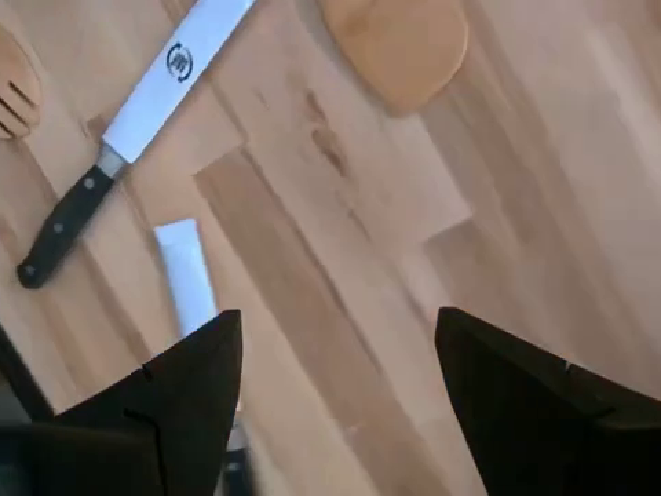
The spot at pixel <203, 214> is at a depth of 269 millimeters.
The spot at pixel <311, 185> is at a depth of 258 millimeters.
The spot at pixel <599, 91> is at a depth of 234 millimeters.
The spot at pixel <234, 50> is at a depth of 252 millimeters.
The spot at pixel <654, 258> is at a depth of 244 millimeters.
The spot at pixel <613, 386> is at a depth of 70 millimeters.
